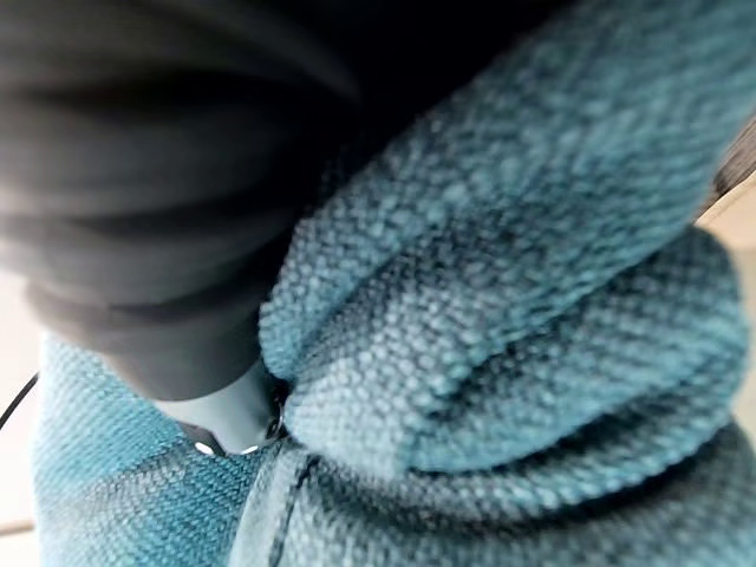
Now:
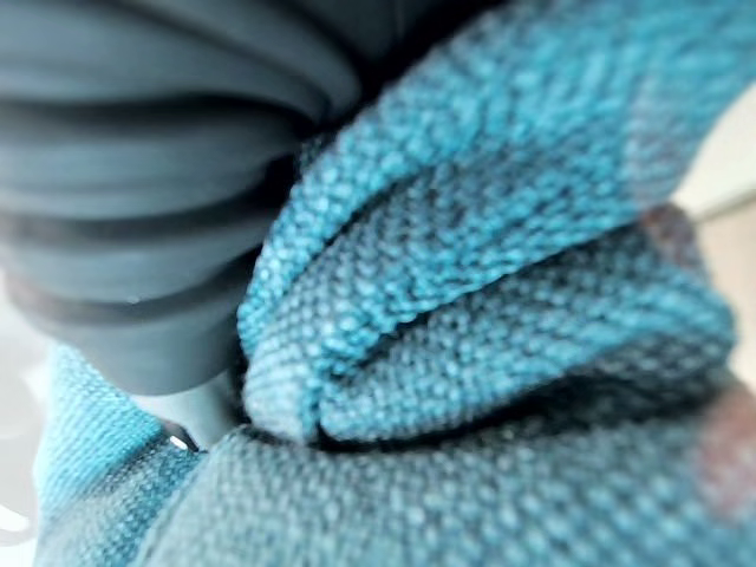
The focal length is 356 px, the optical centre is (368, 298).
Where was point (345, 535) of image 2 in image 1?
out of view
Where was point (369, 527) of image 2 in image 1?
out of view
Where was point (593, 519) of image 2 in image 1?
out of view
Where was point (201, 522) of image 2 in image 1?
out of view
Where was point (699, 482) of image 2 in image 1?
out of view
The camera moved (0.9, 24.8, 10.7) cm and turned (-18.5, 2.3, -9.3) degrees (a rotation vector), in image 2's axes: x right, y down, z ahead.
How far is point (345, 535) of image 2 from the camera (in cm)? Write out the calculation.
In image 1: out of view, so can't triangulate
Estimated depth ≈ 4.5 cm
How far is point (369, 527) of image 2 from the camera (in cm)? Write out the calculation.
In image 1: out of view, so can't triangulate
Estimated depth ≈ 4.5 cm
